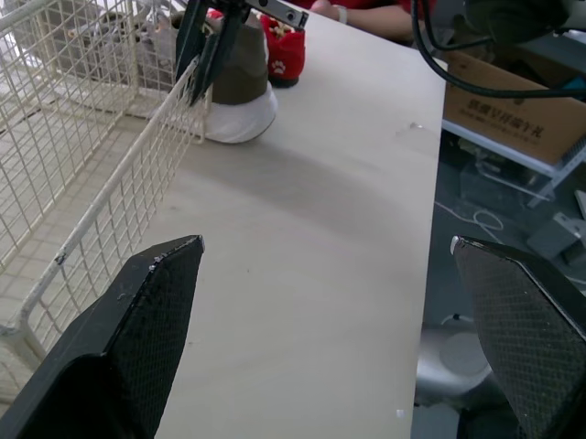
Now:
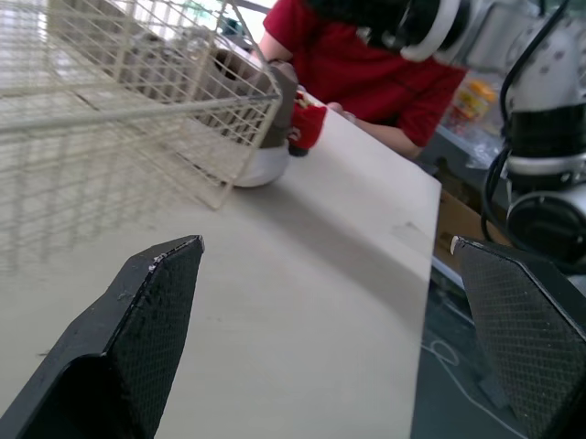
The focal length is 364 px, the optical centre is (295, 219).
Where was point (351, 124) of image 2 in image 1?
[340, 25]
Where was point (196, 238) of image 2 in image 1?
on the gripper
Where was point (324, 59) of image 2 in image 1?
out of view
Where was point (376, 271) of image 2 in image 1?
[381, 187]
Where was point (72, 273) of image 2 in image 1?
hidden
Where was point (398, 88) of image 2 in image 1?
out of view
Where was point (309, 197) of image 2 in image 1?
[306, 129]
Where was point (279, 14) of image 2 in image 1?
out of view
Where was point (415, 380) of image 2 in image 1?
[423, 279]
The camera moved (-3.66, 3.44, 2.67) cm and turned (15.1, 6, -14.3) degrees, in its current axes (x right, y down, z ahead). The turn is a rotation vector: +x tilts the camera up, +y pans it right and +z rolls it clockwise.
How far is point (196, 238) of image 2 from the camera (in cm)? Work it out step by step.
Match in image 1: it moves with the camera, so can't triangulate
Estimated depth ≈ 9.6 cm
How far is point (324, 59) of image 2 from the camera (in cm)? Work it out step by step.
Match in image 1: out of view, so can't triangulate
Estimated depth ≈ 90.4 cm
